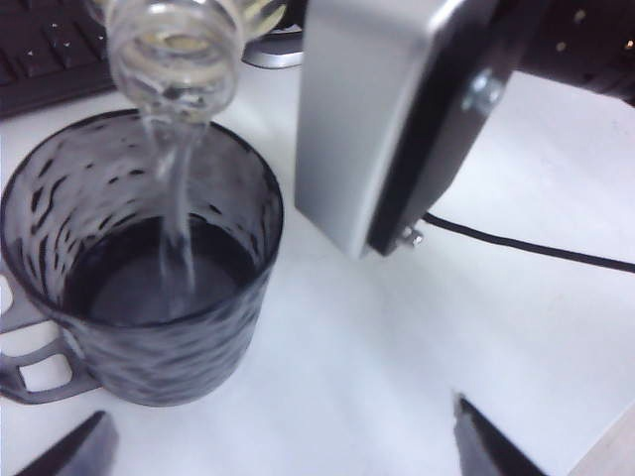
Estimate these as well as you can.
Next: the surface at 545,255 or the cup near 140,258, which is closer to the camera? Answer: cup near 140,258
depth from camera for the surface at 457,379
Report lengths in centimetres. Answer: 22.7
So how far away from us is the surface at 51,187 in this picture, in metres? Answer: 0.142
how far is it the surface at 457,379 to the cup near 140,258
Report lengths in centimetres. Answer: 16.4
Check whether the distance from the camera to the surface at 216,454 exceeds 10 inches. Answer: no
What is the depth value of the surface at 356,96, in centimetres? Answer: 7.8
